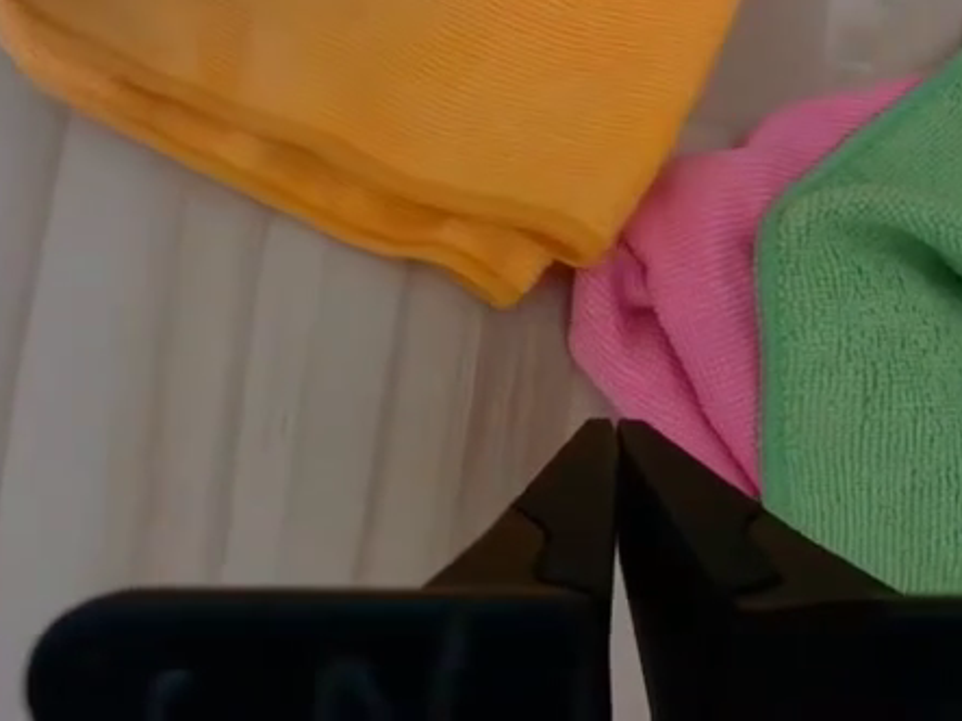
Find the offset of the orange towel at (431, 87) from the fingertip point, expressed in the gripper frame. left 4.1 centimetres, up 5.4 centimetres, forward 7.4 centimetres
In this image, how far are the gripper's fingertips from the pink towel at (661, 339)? 7.5 centimetres
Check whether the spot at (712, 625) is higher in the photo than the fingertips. no
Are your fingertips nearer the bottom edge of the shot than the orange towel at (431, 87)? yes
